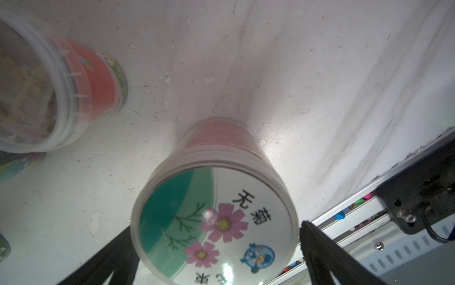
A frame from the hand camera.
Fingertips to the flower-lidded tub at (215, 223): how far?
1.0in
